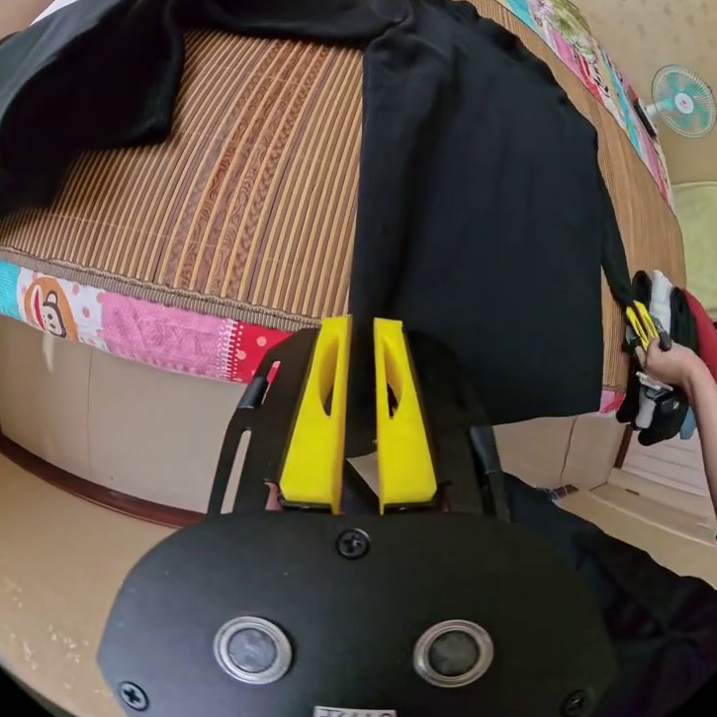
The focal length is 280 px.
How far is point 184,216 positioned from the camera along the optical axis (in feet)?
0.556

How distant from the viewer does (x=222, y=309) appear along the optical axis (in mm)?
191

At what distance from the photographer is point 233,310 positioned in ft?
0.637

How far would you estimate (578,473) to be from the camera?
1441 millimetres

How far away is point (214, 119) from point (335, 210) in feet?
0.452

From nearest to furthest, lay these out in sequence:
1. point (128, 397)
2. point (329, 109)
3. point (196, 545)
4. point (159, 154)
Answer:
point (196, 545) < point (159, 154) < point (329, 109) < point (128, 397)

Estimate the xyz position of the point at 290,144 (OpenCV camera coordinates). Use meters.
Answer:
(-0.059, -0.176, 0.185)

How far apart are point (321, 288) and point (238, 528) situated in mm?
185

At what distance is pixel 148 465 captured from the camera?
79.4 cm

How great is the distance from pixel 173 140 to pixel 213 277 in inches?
4.99

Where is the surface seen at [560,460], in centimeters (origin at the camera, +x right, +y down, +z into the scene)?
(116.4, 62.5, 132.6)

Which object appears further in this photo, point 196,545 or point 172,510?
point 172,510

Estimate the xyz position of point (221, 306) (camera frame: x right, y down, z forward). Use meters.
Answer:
(-0.103, -0.037, 0.190)

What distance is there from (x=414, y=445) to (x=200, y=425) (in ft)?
3.160

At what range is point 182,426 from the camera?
0.823m

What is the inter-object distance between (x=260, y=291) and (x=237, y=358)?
0.183 feet

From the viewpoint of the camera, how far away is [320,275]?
0.696 feet

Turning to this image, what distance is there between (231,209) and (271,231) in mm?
37

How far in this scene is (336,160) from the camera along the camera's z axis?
0.199 m

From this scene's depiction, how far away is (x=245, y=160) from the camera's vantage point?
6.95 inches

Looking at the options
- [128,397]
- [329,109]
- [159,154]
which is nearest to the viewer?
[159,154]

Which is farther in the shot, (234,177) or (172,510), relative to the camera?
(172,510)

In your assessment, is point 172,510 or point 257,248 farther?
point 172,510
